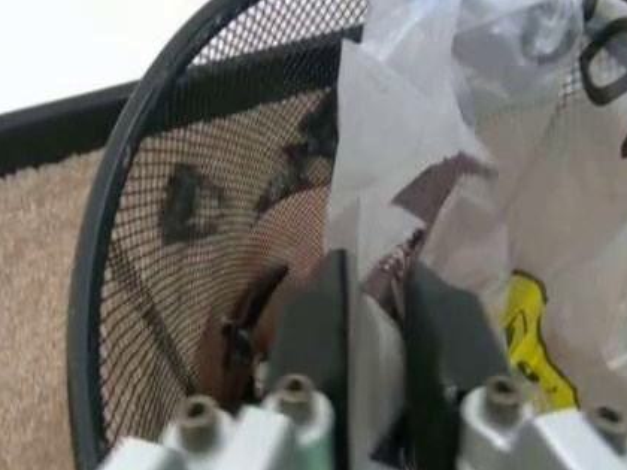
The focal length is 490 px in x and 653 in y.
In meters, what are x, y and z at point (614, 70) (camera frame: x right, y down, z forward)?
(0.119, -0.048, 0.190)

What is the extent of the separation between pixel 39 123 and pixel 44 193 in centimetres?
4.6

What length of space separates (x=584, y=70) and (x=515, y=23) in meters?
0.03

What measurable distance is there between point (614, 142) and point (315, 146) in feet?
1.05

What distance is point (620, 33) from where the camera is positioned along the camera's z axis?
0.623 feet

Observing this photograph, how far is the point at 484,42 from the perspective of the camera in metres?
0.20

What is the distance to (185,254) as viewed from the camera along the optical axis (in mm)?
428

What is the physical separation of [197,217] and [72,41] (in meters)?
0.14

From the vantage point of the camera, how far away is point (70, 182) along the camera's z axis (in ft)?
1.46

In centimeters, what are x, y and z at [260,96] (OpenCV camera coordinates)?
(-5.1, -10.2, 48.9)

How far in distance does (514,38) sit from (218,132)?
0.33 m

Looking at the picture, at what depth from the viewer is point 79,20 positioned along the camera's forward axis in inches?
14.86

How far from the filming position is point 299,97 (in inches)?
19.95

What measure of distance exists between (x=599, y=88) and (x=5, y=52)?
15.40 inches

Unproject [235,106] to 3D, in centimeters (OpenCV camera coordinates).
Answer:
(-7.5, -9.3, 48.4)

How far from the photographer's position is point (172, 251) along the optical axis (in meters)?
0.43

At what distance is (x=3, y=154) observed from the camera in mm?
426

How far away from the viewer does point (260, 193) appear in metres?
0.46
